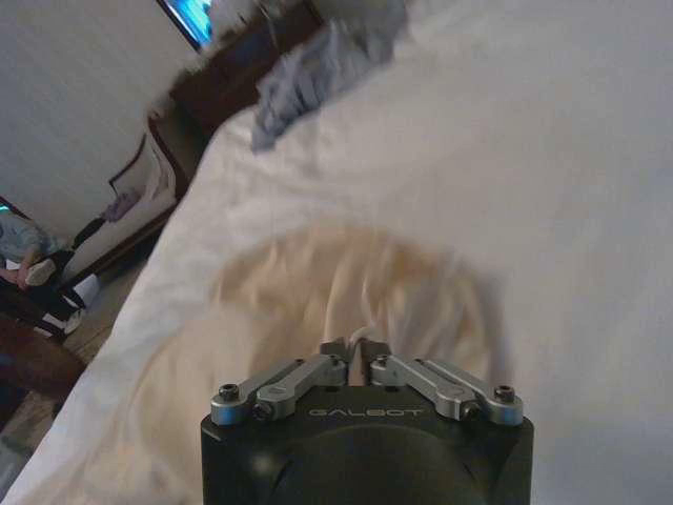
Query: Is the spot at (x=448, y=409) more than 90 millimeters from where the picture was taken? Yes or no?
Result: yes
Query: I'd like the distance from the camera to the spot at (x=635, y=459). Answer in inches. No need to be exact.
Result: 8 inches
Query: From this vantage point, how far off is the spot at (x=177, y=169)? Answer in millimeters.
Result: 2876 millimeters
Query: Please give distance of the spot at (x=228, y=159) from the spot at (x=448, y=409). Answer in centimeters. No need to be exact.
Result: 117 centimeters
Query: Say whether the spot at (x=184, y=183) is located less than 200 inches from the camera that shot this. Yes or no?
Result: yes
